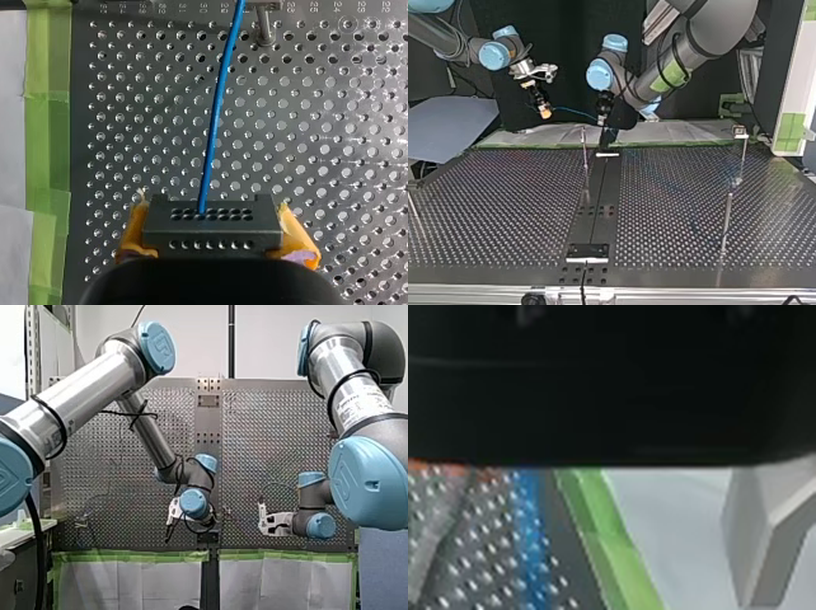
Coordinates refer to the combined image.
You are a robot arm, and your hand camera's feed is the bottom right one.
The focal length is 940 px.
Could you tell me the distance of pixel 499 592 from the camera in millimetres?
495

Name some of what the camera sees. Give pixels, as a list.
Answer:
- orange-tipped clip (453, 502)

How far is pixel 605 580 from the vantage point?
555 mm

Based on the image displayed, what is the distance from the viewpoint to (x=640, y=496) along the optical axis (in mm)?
691

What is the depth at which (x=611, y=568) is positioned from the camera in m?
0.571

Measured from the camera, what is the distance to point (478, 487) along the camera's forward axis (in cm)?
58.9

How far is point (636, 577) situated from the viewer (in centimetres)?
57.4

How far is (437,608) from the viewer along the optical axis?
45.6cm
